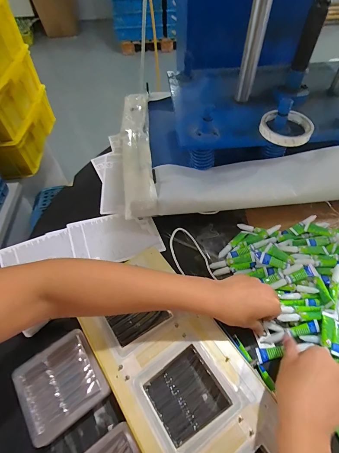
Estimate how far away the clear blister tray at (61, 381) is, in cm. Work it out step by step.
Opposite edges: (22, 412), (97, 361)
Real size ≈ 12.5 cm
Apparent size = √((97 − 22)² + (412 − 361)²) = 91 px
Focal length ≈ 260 px
Distance = focal length × real size / apparent size = 260 × 12.5 / 91 = 35.7 cm
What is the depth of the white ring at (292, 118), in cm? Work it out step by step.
Opposite edges: (258, 128), (314, 128)
Real size ≈ 10.2 cm
Apparent size = 314 − 258 = 56 px
Distance = focal length × real size / apparent size = 260 × 10.2 / 56 = 47.4 cm
